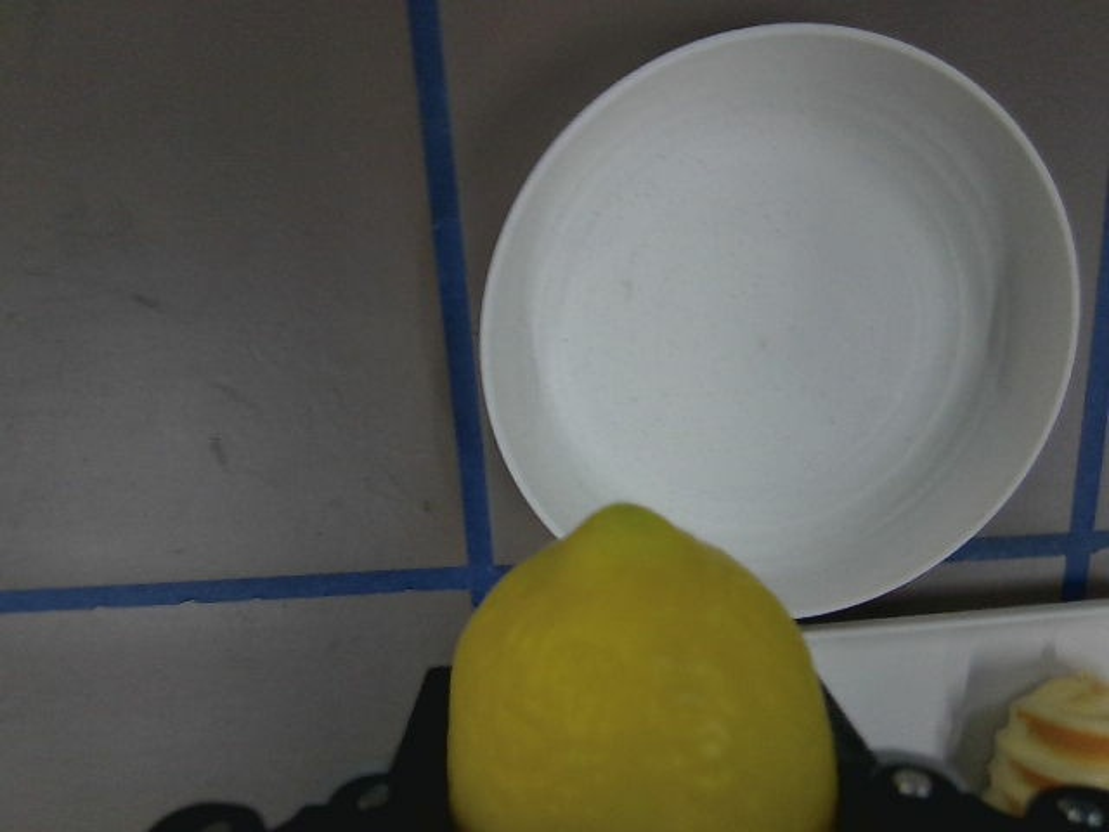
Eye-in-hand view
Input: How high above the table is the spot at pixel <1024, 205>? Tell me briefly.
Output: Its height is 0.7 inches.
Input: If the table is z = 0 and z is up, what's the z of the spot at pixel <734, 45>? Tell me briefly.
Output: It's 1.0 inches up.
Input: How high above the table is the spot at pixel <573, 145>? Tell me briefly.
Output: Its height is 0.9 inches.
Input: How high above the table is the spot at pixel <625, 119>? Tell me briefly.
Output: Its height is 0.6 inches.
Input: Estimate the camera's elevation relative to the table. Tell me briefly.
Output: The camera is at 11.2 inches.
